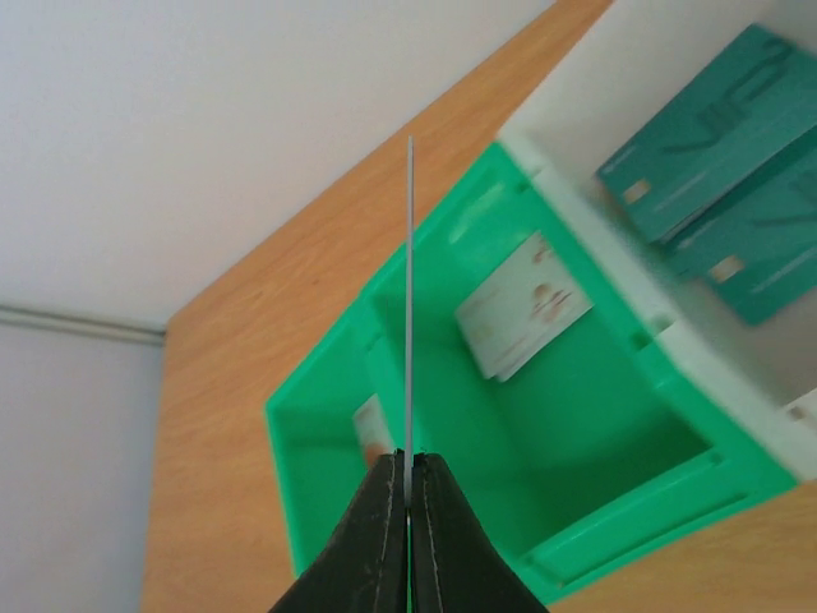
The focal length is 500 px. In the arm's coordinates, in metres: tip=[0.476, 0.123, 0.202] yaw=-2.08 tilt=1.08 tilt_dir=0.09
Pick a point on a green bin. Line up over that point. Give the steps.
Green bin: pixel (319, 422)
Where the gripper would land: (683, 486)
Gap right in the image ≈ -0.239 m
Gap up in the image ≈ 0.046 m
Image right, in the arm's axes = (cos(yaw), sin(yaw)) = (cos(-2.08), sin(-2.08)) = (-0.487, -0.873)
Image up, in the arm's axes = (-sin(yaw), cos(yaw)) = (0.873, -0.487)
Move = gap right * image right + gap up * image up = -0.239 * (-0.487, -0.873) + 0.046 * (0.873, -0.487) = (0.157, 0.186) m
Goal = tip + move = (0.476, 0.123) + (0.157, 0.186) = (0.633, 0.309) m
Length of the move = sqrt(0.157^2 + 0.186^2) = 0.243 m
Lined up to begin with (within 0.02 m)? 0.243 >= 0.02, so no
